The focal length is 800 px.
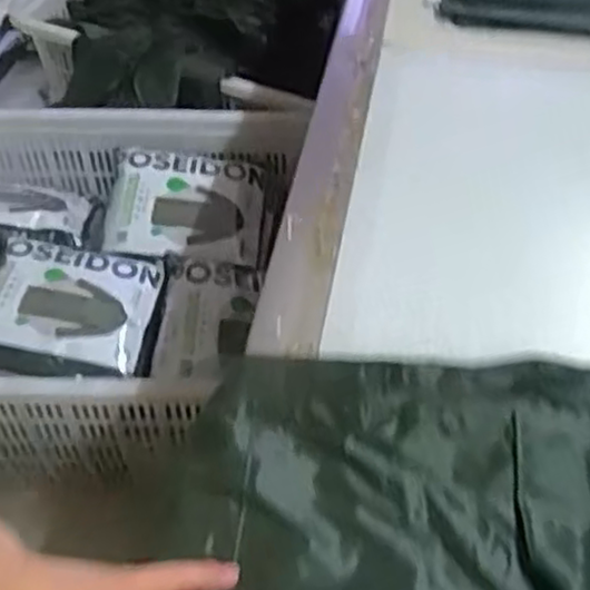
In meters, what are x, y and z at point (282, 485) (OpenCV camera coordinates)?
(-0.008, 0.114, 0.488)

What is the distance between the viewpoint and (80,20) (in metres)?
1.56

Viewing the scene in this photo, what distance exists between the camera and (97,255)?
1.27 metres

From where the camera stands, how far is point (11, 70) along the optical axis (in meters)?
2.08

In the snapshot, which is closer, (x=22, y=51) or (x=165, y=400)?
(x=165, y=400)

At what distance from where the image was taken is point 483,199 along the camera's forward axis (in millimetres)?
695

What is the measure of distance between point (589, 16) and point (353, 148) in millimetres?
348

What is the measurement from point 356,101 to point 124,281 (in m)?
0.61

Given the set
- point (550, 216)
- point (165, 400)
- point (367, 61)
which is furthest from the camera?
point (165, 400)

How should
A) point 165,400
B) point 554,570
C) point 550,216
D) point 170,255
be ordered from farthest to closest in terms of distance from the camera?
point 170,255
point 165,400
point 550,216
point 554,570

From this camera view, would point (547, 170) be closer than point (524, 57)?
Yes

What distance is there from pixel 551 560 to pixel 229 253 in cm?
89.3

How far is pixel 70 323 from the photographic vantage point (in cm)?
116.1

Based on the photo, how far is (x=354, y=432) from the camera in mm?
506

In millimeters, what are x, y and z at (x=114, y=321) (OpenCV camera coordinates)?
(-265, 38, 1180)

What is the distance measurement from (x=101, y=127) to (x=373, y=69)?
0.74 meters

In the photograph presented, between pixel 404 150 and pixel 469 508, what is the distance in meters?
0.34

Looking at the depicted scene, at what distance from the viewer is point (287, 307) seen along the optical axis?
0.59 meters

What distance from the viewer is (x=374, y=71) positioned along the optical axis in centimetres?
78.7

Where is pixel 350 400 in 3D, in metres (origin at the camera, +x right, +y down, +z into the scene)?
(0.035, 0.067, 0.514)

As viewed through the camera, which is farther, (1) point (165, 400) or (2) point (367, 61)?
(1) point (165, 400)

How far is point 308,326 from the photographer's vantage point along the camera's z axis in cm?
57.4

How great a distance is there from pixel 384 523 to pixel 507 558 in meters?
0.07
